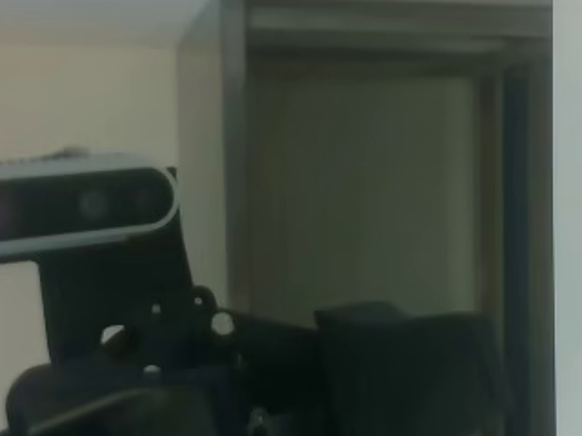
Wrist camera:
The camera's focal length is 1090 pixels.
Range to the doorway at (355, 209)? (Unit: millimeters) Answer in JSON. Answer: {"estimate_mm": 833}
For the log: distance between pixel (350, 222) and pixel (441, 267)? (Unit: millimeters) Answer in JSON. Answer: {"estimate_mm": 84}
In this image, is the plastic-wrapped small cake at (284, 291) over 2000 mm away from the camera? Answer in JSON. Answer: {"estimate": null}
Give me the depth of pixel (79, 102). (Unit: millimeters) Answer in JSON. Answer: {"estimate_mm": 822}
